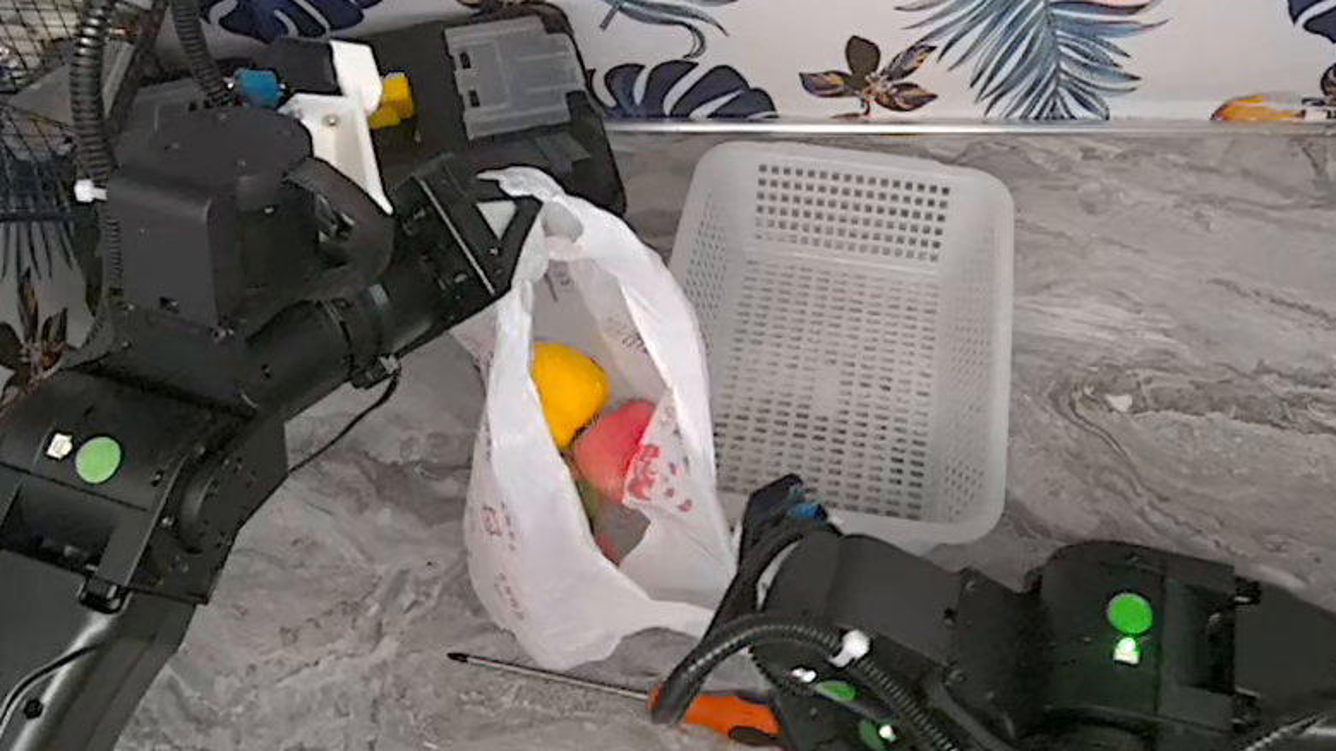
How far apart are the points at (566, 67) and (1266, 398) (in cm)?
63.5
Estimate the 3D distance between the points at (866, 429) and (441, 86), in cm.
43.7
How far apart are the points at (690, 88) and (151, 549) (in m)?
0.88
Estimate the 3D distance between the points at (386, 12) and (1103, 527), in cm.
75.9
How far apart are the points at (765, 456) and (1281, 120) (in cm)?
66.1
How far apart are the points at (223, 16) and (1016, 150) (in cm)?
75.7
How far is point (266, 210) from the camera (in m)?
0.45
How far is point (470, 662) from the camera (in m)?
0.91
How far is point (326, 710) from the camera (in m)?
0.89
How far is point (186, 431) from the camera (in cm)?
43.3
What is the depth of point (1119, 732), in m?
0.44
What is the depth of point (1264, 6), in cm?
117.0
